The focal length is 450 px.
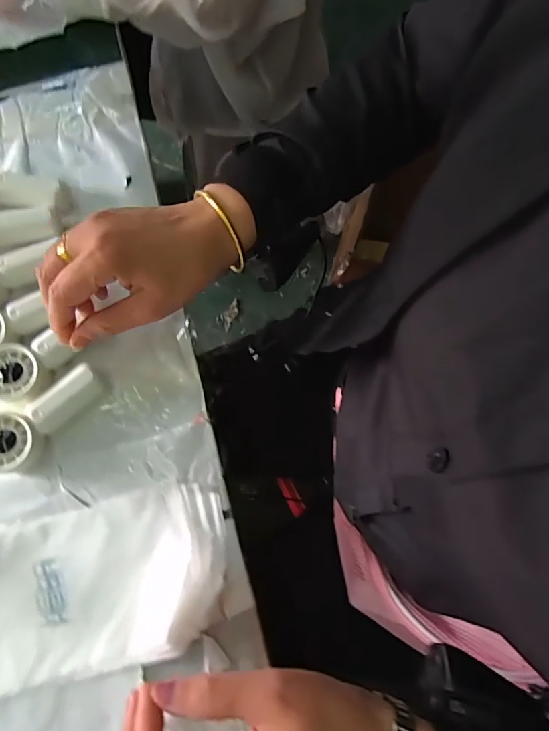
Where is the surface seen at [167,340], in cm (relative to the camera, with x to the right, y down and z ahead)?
(-9.8, -2.3, 40.6)

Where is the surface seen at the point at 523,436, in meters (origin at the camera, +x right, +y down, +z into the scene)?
(0.092, 0.026, 0.174)

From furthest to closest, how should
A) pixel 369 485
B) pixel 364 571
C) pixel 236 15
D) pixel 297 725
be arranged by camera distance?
pixel 236 15 > pixel 364 571 > pixel 369 485 > pixel 297 725

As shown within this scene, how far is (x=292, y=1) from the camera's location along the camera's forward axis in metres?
0.529

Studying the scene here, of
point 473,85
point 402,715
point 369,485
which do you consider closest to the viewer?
point 473,85

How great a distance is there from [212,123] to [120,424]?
0.623 meters

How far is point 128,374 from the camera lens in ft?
1.293

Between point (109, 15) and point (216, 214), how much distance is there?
1.211 ft

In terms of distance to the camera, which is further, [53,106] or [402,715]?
[53,106]

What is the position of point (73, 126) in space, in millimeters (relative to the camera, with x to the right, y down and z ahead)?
(-210, -249, 456)

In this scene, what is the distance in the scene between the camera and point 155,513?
0.359 meters

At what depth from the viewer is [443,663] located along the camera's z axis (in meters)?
0.306

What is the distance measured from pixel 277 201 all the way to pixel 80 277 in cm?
14.8

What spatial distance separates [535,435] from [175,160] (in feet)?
4.436

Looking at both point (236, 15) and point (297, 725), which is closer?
point (297, 725)

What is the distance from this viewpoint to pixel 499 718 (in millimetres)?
280

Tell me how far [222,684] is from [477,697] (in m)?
0.166

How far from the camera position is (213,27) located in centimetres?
49.7

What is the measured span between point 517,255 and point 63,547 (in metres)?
0.366

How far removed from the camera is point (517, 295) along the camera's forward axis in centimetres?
17.3

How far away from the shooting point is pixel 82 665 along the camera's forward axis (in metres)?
0.331

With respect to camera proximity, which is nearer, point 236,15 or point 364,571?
point 364,571

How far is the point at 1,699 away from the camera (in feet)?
1.060
